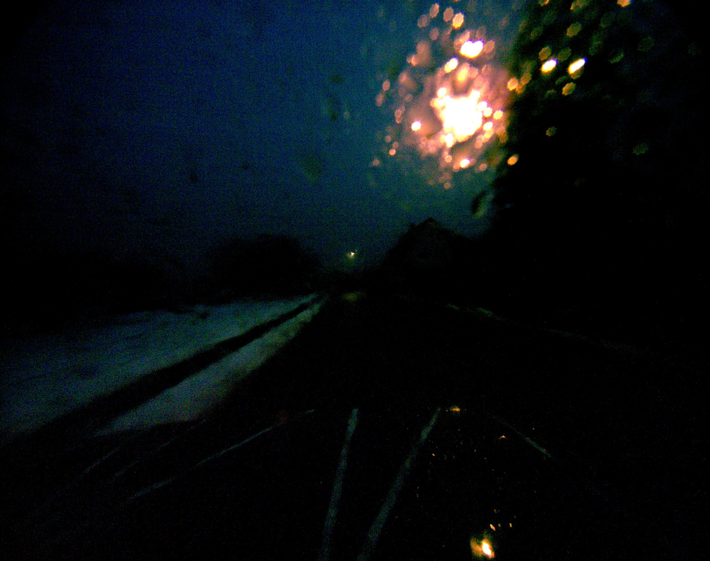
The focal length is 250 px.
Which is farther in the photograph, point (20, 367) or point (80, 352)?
point (80, 352)

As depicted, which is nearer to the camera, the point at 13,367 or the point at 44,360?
the point at 13,367

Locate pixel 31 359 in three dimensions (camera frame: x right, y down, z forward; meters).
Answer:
(-9.57, 2.25, 7.36)

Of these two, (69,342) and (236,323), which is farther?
(69,342)

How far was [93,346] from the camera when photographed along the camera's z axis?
814 centimetres

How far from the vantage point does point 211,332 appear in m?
7.89

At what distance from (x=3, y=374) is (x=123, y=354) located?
2.28 metres

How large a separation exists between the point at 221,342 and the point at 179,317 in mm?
14662

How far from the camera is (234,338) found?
22.9 feet

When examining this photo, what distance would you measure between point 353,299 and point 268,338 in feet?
55.2

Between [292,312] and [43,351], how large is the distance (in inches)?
351

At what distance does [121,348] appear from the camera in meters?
7.18

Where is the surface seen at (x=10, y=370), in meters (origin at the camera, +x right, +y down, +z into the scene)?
(-8.31, 2.09, 5.98)

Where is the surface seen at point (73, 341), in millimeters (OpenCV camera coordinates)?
(-12250, 2508, 10804)

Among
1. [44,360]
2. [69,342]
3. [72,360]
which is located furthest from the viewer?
[69,342]

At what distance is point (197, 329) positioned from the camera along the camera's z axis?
9.00 meters

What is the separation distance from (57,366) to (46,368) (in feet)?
0.67

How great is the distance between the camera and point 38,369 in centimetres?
567

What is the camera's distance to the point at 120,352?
6623 millimetres

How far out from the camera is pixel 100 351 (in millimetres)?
7155

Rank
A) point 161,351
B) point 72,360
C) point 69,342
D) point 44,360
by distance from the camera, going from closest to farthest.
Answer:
point 161,351, point 72,360, point 44,360, point 69,342

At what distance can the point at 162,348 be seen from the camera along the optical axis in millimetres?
6390

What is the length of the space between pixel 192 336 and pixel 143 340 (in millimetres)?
2011
